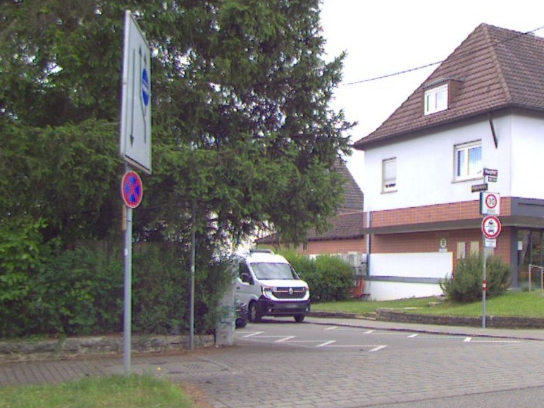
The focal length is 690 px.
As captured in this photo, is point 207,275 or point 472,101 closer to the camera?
point 207,275

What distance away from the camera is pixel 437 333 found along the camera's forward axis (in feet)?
52.2

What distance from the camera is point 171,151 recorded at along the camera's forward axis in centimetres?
1028

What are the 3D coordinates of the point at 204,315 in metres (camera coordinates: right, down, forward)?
(-1.16, 1.86, 12.03)

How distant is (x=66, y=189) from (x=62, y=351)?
230 cm

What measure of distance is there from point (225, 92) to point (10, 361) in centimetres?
598

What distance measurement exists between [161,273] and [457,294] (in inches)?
543

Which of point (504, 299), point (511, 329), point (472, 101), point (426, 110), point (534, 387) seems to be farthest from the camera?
point (426, 110)

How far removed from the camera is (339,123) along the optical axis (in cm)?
1314

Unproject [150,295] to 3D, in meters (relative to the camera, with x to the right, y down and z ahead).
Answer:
(-2.02, 1.47, 11.55)

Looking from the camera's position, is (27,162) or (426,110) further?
(426,110)

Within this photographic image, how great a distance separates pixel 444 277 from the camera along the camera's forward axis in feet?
75.5

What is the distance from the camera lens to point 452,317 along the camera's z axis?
1973cm

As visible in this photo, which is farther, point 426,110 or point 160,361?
point 426,110

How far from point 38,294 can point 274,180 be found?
3867mm

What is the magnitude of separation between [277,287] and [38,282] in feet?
48.7

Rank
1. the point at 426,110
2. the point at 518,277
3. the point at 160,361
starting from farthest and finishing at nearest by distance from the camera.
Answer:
1. the point at 426,110
2. the point at 518,277
3. the point at 160,361

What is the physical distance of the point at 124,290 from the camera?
38.5 feet

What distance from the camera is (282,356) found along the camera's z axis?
10.4 m

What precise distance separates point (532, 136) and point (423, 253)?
6418mm

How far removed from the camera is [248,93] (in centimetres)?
1448

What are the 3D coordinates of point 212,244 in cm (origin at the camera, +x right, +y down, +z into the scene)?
(-113, 74, 1325)

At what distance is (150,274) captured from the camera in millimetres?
11287
